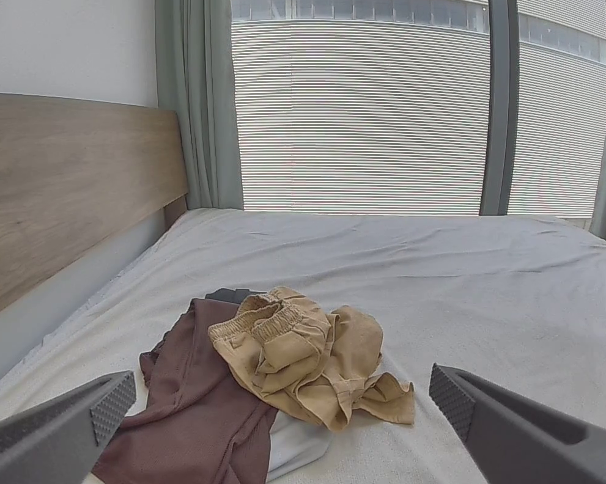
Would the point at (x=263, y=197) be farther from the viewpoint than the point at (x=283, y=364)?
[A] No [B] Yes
[B] Yes
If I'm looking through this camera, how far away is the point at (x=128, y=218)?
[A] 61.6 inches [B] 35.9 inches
[B] 35.9 inches
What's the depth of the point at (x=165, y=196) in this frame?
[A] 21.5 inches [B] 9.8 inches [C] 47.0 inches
[C] 47.0 inches
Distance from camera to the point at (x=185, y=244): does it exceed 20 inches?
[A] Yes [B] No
[A] Yes
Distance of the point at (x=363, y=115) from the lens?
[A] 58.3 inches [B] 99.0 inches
[A] 58.3 inches
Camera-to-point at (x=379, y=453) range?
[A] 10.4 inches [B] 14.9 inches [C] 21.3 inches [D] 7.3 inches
[B] 14.9 inches
